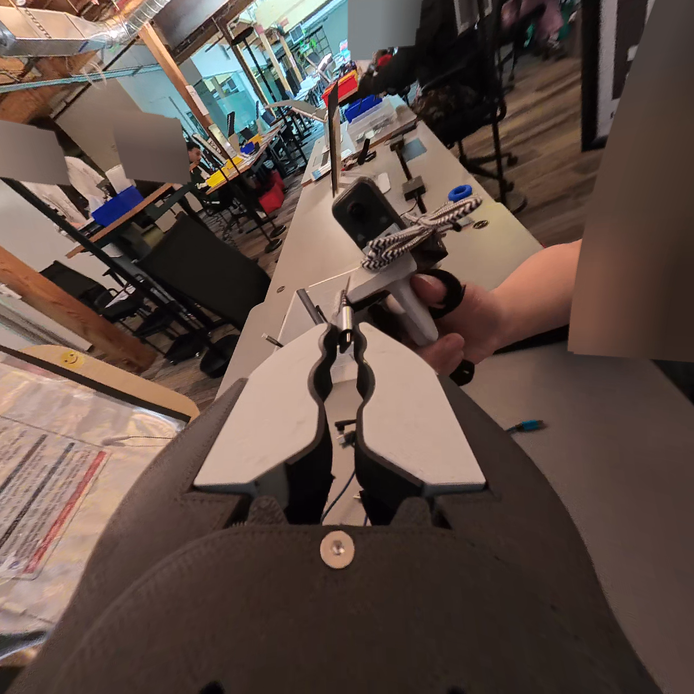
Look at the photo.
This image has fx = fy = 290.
Seen from the camera, the spot at pixel (237, 325) lies at a depth of 104.3 cm.
Seen from the camera, of the spot at pixel (191, 362) and the spot at pixel (253, 378) the further one is the spot at pixel (191, 362).
Out of the spot at pixel (176, 223) and the spot at pixel (630, 399), closest to the camera is the spot at pixel (630, 399).
Seen from the camera, the spot at pixel (16, 303) lies at a depth of 343.8 cm.
In this image, the depth of the spot at pixel (77, 295) is roughly 276.2 cm.
